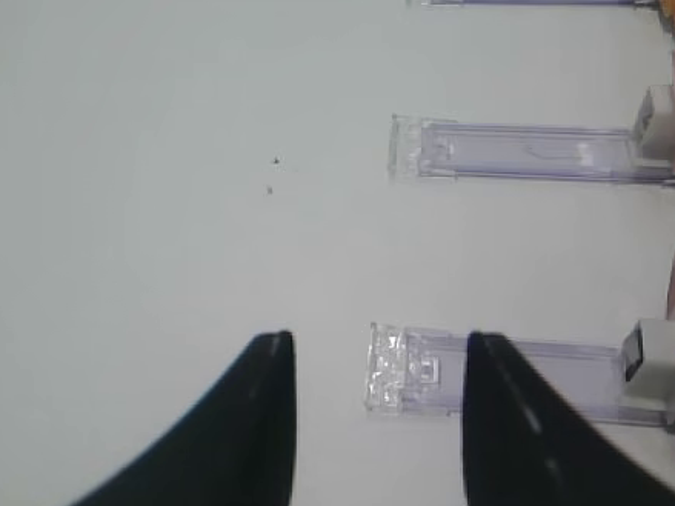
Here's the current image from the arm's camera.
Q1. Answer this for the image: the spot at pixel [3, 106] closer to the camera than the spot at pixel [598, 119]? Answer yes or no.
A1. No.

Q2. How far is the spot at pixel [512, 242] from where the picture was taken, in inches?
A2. 13.3 in.

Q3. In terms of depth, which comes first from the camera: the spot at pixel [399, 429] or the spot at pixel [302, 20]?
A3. The spot at pixel [399, 429].

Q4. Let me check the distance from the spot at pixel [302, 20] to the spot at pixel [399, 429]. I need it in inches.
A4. 9.8 in.

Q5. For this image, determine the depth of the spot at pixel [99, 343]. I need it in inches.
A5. 13.4 in.

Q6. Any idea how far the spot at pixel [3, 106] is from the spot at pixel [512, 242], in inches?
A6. 11.4 in.

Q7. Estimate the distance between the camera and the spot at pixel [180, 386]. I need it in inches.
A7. 12.8 in.

